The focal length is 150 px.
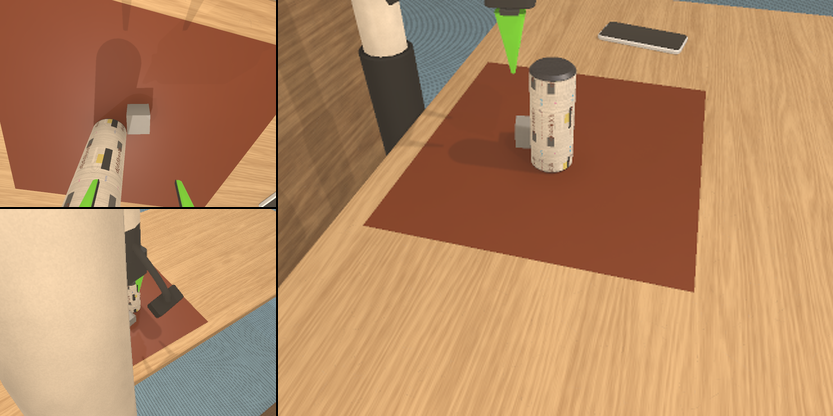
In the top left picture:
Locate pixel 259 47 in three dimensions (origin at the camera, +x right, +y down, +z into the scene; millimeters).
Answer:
(148, -69, 189)

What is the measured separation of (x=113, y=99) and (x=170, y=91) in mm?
81

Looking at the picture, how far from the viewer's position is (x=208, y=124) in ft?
0.797

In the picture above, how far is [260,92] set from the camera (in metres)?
0.218

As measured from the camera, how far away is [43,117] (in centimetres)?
23.5

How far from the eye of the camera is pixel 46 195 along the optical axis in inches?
12.91

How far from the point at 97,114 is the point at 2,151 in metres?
0.189

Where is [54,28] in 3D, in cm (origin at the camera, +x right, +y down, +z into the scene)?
(-9.6, -8.6, 17.7)

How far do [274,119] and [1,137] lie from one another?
0.437m

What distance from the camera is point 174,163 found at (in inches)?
11.22

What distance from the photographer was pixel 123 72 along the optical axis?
20.3 centimetres

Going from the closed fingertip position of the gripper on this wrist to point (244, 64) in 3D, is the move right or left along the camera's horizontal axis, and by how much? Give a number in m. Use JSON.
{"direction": "right", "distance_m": 0.138}

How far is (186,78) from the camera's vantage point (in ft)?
0.679

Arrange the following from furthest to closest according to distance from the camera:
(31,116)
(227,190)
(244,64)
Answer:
(227,190) → (31,116) → (244,64)

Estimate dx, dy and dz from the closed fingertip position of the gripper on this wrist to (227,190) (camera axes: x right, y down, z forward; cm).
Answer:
(18.9, 12.2, 20.4)

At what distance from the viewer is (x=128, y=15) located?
0.172 metres

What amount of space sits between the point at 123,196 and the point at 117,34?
31.7 centimetres

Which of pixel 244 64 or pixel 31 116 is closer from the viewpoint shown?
pixel 244 64

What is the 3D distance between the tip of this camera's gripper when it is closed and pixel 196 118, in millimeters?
152

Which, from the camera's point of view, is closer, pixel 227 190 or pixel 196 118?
pixel 196 118

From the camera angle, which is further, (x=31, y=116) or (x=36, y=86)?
(x=31, y=116)

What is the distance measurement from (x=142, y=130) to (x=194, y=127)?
0.092 metres

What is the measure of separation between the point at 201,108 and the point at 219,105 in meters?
0.026

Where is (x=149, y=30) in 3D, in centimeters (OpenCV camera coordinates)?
(1.4, -8.4, 17.9)

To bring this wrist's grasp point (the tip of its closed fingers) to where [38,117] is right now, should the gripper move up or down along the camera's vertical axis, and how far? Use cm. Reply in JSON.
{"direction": "up", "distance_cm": 3.9}

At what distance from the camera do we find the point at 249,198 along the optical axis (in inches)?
13.35

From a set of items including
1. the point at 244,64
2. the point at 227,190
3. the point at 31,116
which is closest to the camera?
the point at 244,64
